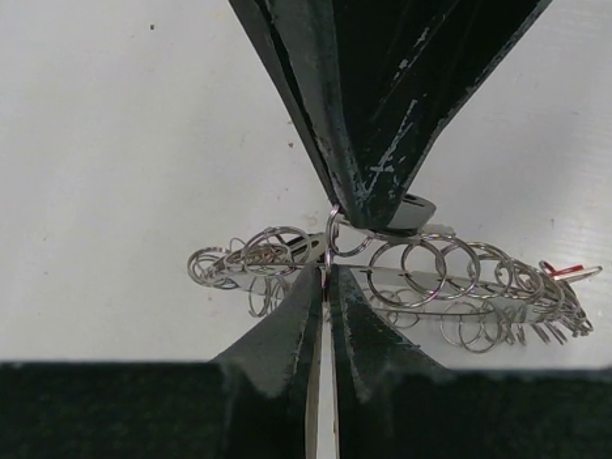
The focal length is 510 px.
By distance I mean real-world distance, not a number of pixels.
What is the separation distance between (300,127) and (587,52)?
23.3 cm

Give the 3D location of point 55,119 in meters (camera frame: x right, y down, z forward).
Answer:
(-0.203, -0.089, 0.420)

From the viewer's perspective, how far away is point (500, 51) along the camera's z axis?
0.107 meters

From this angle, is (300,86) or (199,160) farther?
(199,160)

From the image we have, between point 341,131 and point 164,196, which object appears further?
point 164,196

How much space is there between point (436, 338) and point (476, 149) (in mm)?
107

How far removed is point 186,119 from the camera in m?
0.368

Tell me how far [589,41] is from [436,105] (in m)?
0.214

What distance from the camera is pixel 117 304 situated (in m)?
0.357

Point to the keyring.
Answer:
(434, 266)

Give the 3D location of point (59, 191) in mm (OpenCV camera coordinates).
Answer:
(-190, -29, 401)

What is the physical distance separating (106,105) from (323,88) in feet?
1.161

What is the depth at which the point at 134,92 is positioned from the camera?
39.4cm

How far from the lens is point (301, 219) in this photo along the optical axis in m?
0.317

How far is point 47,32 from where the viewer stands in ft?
1.468

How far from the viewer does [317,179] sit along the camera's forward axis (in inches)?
12.51

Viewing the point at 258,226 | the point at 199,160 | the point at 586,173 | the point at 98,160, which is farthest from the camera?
the point at 98,160

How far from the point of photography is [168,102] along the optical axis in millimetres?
378
